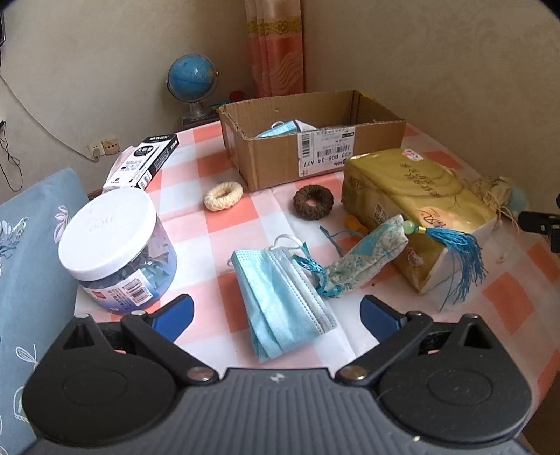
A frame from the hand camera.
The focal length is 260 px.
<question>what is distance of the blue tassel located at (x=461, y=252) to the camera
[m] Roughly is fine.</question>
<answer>approximately 0.15 m</answer>
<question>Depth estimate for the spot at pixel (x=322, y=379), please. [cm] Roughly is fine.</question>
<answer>approximately 6 cm</answer>
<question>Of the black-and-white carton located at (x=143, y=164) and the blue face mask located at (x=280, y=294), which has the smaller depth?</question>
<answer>the blue face mask</answer>
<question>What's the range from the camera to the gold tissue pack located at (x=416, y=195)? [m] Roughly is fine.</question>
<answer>approximately 0.19 m</answer>
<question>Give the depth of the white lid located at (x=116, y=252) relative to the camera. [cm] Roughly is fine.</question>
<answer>approximately 16 cm</answer>
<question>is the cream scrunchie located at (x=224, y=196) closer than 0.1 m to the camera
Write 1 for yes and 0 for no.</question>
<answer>0</answer>
